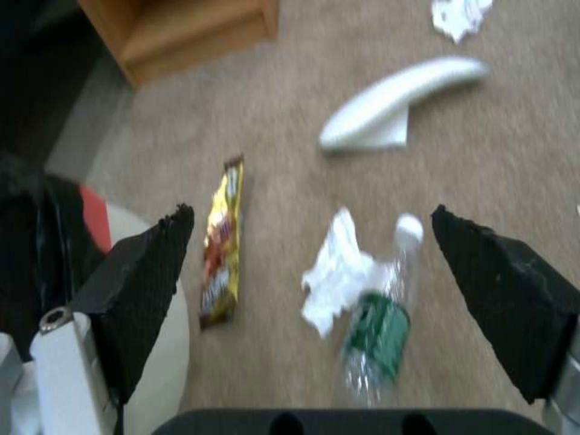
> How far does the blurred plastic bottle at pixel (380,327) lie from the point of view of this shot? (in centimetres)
Around 28.1 centimetres.
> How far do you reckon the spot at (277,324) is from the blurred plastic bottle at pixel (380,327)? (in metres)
~0.146 metres
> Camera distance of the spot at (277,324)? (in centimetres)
It's about 38.1 centimetres away.
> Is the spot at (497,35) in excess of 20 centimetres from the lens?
yes
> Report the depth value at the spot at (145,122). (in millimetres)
Looks like 670 millimetres.
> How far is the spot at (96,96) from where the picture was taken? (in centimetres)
About 79.2 centimetres from the camera.
